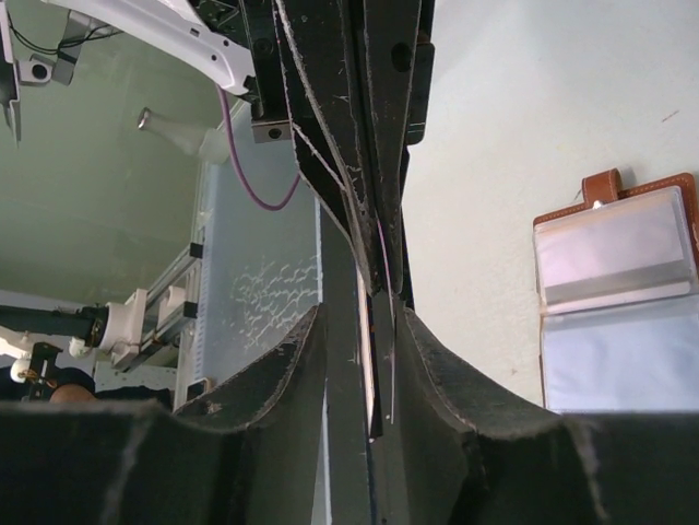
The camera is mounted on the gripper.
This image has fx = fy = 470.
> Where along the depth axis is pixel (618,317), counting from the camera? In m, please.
~0.280m.
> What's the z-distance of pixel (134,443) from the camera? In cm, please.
~3.2cm.
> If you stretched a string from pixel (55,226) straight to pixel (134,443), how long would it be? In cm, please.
~185.4cm.
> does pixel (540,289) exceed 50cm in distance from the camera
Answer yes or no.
No.
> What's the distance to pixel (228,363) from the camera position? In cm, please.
~70.0cm.
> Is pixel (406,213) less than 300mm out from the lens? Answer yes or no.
No.
